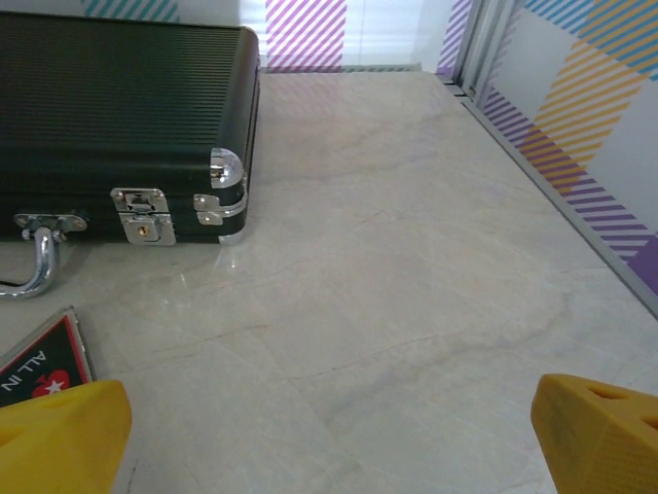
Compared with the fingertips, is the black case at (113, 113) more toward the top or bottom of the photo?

The black case at (113, 113) is nearer the top of the photo than the fingertips.

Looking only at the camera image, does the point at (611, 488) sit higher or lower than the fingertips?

The point at (611, 488) is lower in the camera image.

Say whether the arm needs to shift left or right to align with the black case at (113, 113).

That's left.

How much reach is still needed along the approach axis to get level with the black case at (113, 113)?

0.170 m.

